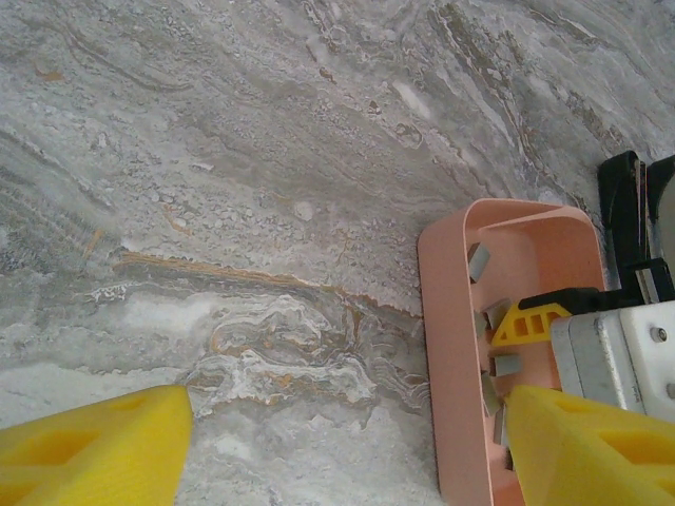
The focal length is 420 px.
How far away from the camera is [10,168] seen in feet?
0.50

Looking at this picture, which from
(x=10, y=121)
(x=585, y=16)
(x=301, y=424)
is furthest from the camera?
(x=585, y=16)

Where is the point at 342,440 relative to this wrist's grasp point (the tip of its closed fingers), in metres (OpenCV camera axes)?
(-0.002, 0.059, 0.114)

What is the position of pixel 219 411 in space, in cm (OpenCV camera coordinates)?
(-5.3, 6.9, 17.9)

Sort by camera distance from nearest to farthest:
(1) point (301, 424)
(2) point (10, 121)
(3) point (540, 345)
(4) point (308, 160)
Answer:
1. (2) point (10, 121)
2. (1) point (301, 424)
3. (4) point (308, 160)
4. (3) point (540, 345)

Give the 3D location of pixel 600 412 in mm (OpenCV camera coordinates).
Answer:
(47, 29, 74)

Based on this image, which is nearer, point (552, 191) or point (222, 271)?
point (222, 271)

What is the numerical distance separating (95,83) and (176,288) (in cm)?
9.2

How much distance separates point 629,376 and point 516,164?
202 millimetres

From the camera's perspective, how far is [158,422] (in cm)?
7.9

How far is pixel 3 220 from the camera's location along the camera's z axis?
0.490 ft

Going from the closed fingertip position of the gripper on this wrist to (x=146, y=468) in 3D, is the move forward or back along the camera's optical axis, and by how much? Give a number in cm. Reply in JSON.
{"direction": "back", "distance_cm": 1.8}

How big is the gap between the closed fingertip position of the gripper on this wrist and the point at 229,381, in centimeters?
10.6

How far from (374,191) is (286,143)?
58mm

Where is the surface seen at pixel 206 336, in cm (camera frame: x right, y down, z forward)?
(-6.0, 3.6, 18.1)

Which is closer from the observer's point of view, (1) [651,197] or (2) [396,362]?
(2) [396,362]

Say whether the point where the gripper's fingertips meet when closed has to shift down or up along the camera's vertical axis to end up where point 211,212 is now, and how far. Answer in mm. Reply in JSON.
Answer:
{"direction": "up", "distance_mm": 54}

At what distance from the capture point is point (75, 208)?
16.2cm

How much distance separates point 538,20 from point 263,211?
327 mm

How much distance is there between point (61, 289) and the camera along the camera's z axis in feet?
0.51

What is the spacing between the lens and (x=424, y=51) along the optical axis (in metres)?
0.28

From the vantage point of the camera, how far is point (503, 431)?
10.34 inches

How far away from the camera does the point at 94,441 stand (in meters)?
0.07

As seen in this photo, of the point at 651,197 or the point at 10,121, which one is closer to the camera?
the point at 10,121

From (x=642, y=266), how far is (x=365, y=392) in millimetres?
158

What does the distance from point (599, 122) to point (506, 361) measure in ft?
0.89

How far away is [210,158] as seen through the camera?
192 mm
